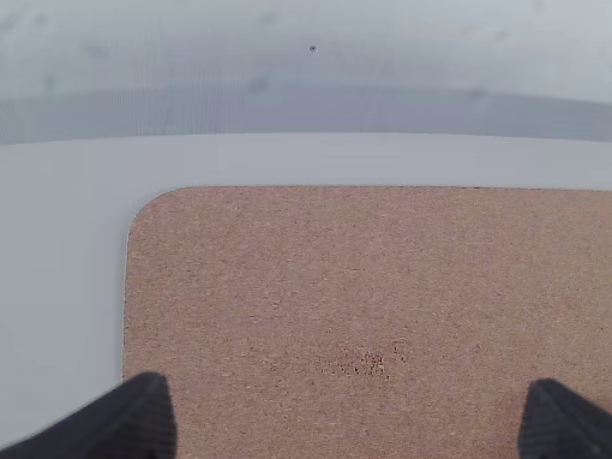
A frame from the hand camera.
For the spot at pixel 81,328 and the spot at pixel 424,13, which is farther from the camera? the spot at pixel 424,13
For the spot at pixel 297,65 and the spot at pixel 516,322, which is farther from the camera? the spot at pixel 297,65
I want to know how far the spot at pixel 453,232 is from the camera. 39.7 cm
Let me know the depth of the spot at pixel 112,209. 38.1 cm
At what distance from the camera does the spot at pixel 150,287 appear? 35.2 cm
